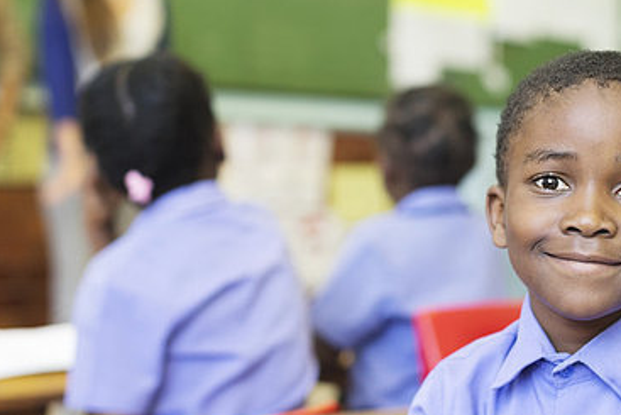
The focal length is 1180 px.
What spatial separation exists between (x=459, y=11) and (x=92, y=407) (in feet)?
14.2

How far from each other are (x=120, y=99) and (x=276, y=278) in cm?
40

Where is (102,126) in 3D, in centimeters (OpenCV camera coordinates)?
(-35, -14, 198)

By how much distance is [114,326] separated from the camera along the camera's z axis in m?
1.77

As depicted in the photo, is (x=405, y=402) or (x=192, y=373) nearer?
(x=192, y=373)

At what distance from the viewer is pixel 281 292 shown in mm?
1991

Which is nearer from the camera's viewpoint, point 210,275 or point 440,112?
point 210,275

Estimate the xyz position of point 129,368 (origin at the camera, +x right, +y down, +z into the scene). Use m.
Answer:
(-0.27, 0.24, 1.77)

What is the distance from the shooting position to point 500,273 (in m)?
2.50

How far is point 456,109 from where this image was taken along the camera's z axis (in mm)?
2629

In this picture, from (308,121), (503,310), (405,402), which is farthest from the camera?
(308,121)

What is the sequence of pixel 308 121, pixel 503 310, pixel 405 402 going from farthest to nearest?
pixel 308 121
pixel 405 402
pixel 503 310

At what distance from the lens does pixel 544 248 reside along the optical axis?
112 centimetres

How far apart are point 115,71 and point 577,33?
4.68 metres

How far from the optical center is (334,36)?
17.5ft

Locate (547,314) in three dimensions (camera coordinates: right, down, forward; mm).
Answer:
(232, 104, 1157)

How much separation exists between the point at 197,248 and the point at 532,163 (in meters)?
0.86

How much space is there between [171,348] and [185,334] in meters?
0.03

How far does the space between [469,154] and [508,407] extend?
5.06 ft

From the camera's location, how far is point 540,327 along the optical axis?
1.15 metres

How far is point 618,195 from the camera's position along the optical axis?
109 cm

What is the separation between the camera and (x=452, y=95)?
2.70 m

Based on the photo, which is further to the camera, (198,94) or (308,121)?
(308,121)
